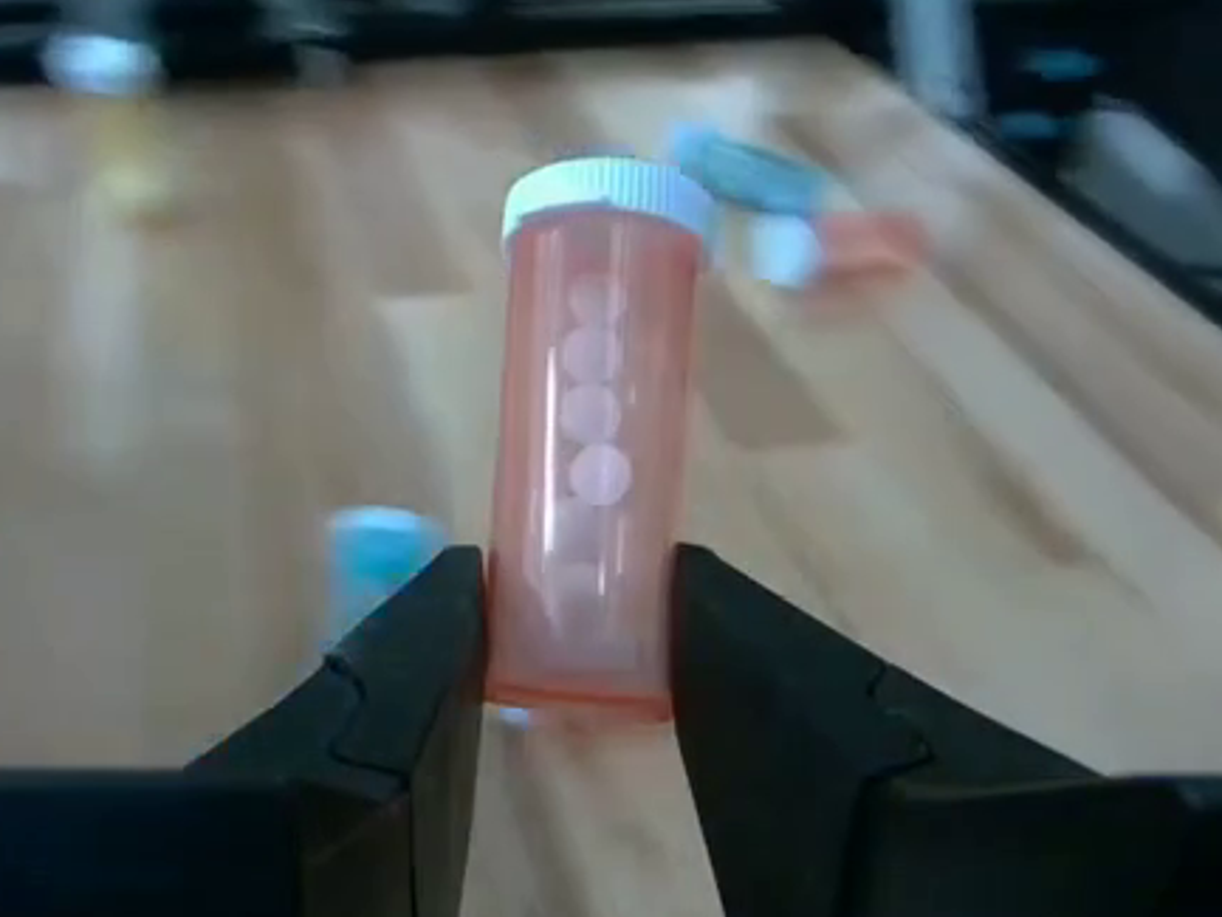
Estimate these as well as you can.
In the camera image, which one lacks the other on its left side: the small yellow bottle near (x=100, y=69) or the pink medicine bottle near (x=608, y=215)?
The small yellow bottle

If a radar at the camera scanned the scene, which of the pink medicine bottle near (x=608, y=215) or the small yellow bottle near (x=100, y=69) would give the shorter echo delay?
The pink medicine bottle

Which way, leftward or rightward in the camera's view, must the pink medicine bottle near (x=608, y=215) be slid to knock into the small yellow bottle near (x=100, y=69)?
Leftward

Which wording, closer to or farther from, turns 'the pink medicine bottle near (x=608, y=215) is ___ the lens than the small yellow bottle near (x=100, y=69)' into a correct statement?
Closer to

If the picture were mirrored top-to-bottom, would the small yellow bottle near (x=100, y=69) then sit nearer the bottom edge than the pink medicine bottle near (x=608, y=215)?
Yes

